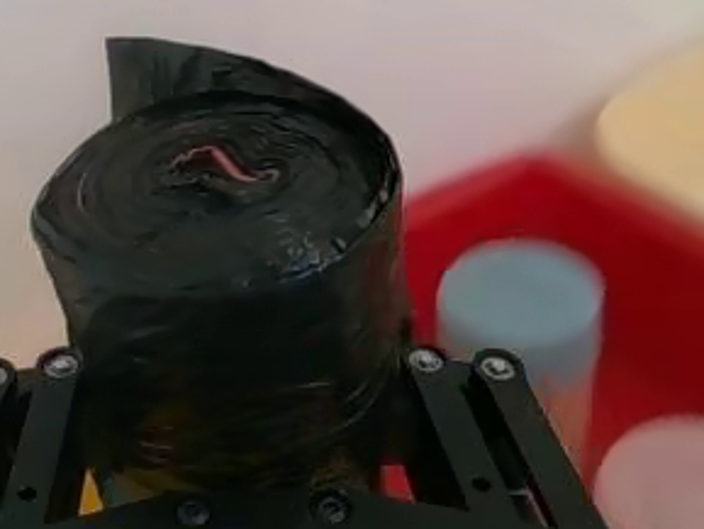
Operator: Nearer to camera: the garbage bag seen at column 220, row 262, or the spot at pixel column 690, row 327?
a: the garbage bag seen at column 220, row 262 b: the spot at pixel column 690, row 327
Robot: a
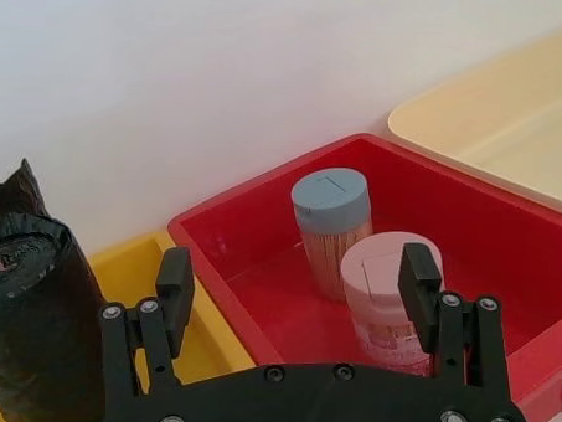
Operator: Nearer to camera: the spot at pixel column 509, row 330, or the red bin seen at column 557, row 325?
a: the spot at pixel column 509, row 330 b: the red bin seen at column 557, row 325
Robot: b
